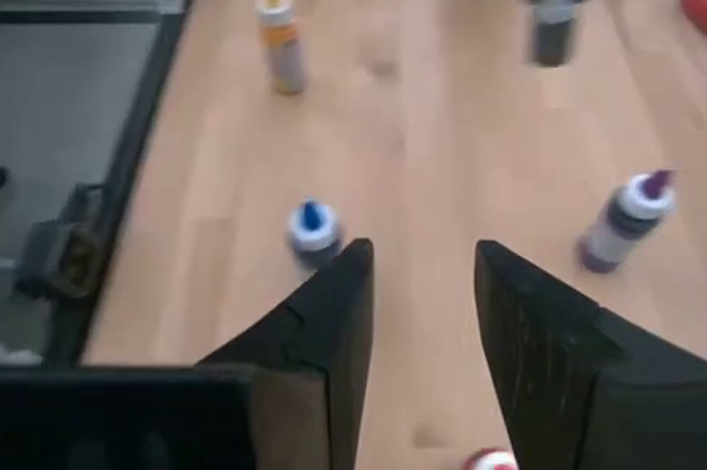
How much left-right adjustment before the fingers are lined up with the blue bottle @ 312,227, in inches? left 2.0 inches
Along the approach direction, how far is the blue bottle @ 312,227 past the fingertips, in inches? approx. 7.5 inches
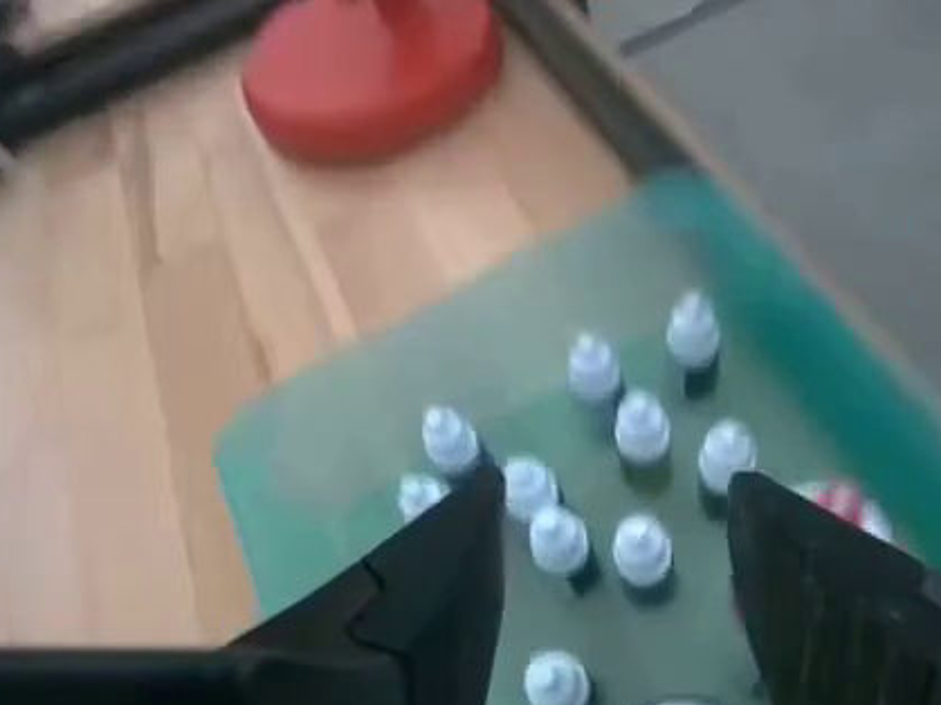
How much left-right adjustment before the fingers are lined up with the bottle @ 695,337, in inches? right 1.6 inches
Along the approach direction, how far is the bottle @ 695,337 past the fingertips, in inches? approx. 5.7 inches
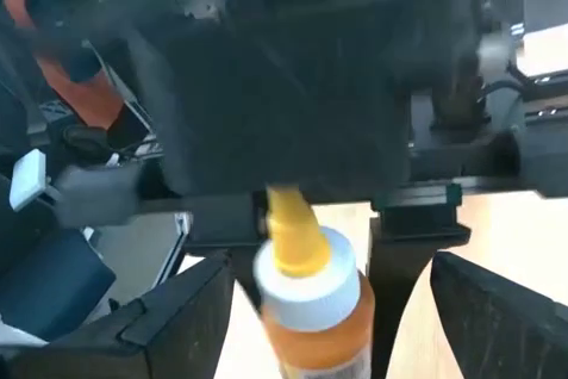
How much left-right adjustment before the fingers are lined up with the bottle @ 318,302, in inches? left 0.2 inches
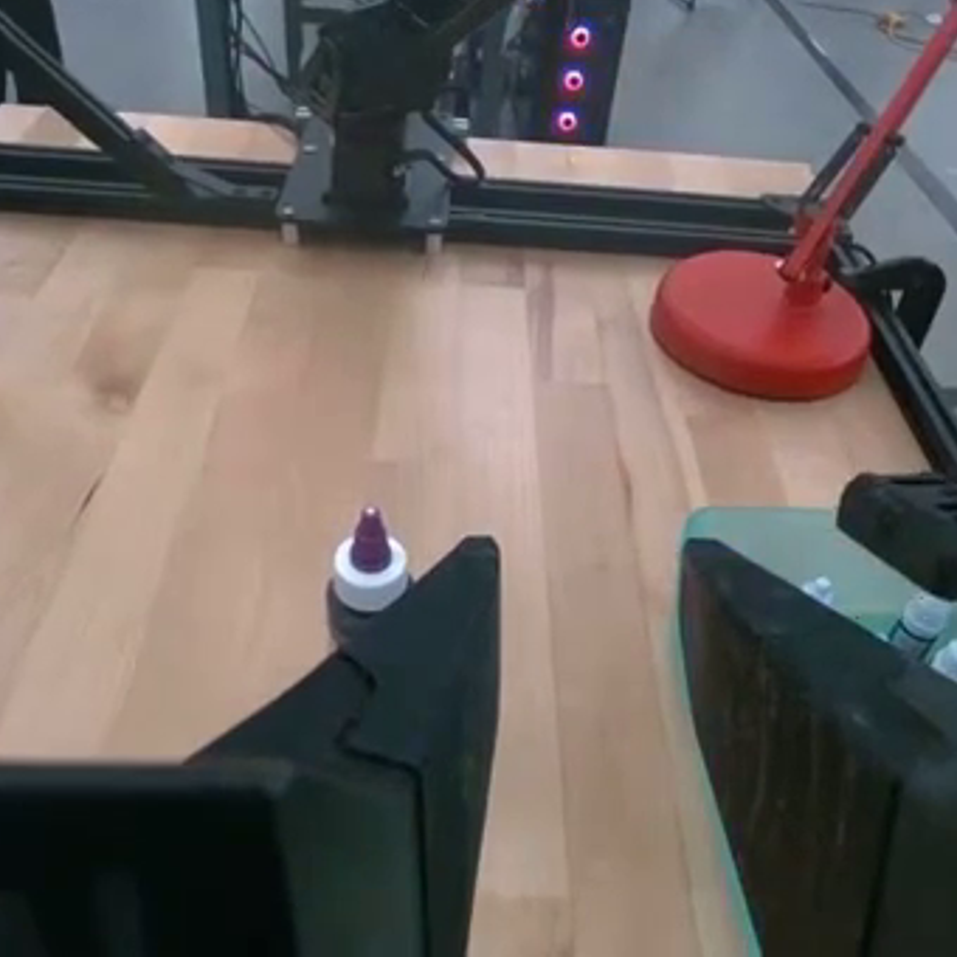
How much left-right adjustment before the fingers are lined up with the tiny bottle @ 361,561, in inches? left 2.3 inches
